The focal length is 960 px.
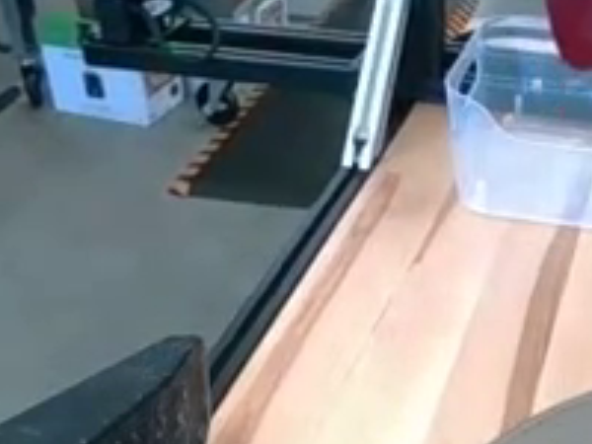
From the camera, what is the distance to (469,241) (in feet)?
1.859

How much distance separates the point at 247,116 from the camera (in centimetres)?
279.9

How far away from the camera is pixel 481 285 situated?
1.731 ft

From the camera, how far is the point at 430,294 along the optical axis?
52.7cm

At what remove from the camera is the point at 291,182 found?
8.048ft

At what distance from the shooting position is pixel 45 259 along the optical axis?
2241mm

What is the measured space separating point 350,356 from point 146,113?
7.838 feet

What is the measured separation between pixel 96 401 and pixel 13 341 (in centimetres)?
198.5

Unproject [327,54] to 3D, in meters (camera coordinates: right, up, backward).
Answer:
(0.028, 0.136, -0.789)

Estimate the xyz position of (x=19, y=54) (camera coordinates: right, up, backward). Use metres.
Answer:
(-0.794, 0.491, -2.961)

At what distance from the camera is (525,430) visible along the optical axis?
42.9 cm

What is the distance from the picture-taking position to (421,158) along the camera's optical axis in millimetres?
663

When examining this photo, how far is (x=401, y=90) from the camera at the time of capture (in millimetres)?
715

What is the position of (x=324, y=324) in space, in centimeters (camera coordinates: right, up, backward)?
(1.7, -5.4, -51.3)

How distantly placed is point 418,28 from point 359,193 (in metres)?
0.149

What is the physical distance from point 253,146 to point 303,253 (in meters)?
2.074
